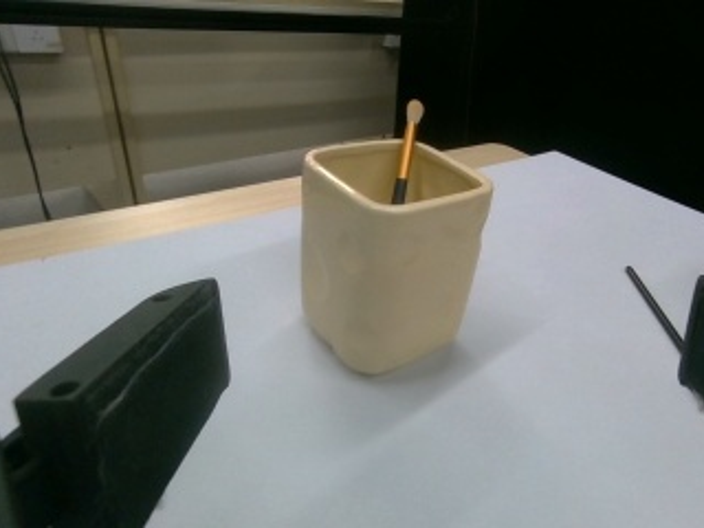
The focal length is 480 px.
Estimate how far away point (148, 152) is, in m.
1.34
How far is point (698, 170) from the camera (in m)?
1.06
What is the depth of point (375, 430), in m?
0.24
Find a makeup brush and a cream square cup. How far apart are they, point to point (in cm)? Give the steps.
Makeup brush: pixel (416, 108), depth ≈ 28.7 cm
Cream square cup: pixel (390, 256), depth ≈ 22.2 cm
Difference across the image ≈ 9.1 cm
Depth difference = 28.7 - 22.2 = 6.5 cm
Total distance = √(difference across the image² + depth difference²) = √(9.1² + 6.5²) = 11.2 cm
